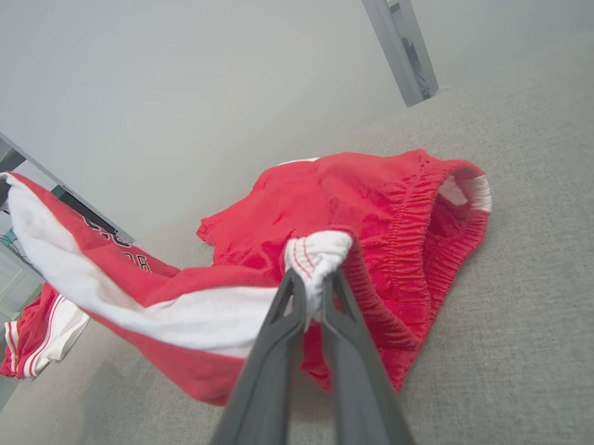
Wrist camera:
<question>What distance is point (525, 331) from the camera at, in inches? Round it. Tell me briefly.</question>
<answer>Roughly 5 inches.</answer>
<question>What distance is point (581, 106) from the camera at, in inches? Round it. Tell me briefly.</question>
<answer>Roughly 8 inches.</answer>
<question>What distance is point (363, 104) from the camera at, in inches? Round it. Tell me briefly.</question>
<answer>Roughly 26 inches.</answer>
